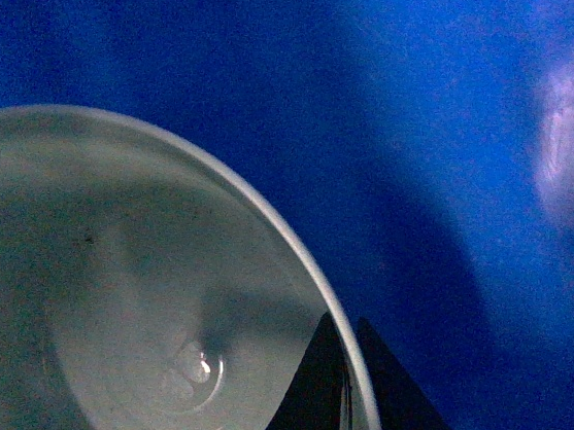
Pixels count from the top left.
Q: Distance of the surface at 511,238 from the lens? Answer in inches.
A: 4.1 inches
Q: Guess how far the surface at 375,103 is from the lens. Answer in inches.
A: 4.6 inches
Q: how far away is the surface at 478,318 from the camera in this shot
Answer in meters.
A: 0.106 meters
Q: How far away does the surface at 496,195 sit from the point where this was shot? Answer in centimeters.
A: 10.4 centimeters
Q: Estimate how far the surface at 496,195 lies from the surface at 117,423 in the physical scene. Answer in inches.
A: 4.9 inches
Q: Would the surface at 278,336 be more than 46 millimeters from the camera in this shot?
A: Yes
